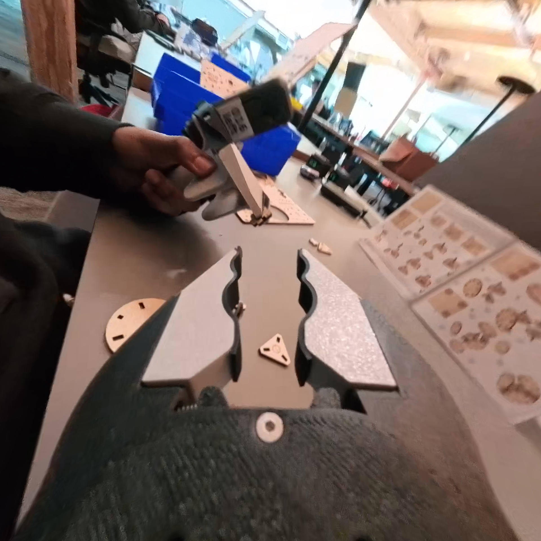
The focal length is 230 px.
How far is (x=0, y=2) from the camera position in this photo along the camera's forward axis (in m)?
2.817

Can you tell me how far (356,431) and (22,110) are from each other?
325 mm

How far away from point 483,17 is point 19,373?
693.8 centimetres

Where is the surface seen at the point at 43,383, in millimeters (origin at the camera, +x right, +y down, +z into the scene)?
(-124, 62, 124)

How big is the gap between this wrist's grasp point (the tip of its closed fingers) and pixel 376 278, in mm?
317

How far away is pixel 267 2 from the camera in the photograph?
418.4 centimetres

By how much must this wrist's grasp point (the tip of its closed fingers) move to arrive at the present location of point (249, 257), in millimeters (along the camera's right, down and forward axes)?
(-26, -2, 130)

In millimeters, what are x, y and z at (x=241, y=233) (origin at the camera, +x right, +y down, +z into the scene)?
(-41, -51, 313)

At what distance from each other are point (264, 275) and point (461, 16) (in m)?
7.021

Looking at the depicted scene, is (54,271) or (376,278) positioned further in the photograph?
(376,278)

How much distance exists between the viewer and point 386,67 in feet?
16.385

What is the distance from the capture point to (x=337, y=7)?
4.453 metres

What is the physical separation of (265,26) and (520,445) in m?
6.390

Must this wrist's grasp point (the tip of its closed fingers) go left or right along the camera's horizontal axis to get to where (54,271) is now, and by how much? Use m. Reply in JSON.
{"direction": "left", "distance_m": 0.175}

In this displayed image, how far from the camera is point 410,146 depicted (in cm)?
197.8

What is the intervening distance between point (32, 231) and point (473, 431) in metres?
0.527

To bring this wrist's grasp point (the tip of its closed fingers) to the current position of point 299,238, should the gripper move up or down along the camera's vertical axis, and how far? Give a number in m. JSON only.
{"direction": "up", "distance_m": 0.039}

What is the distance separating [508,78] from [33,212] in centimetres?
399.2

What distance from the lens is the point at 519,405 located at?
28.0cm

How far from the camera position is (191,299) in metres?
0.092

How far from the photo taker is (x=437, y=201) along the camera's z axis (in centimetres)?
42.1

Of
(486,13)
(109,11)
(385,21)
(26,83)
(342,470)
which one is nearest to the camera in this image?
(342,470)

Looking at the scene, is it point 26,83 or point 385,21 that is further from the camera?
point 385,21

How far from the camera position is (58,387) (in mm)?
123

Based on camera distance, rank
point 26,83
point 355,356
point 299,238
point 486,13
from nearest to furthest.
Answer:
point 355,356, point 26,83, point 299,238, point 486,13

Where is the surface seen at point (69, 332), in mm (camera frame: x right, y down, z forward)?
(-126, 39, 142)

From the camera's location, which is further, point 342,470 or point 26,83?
point 26,83
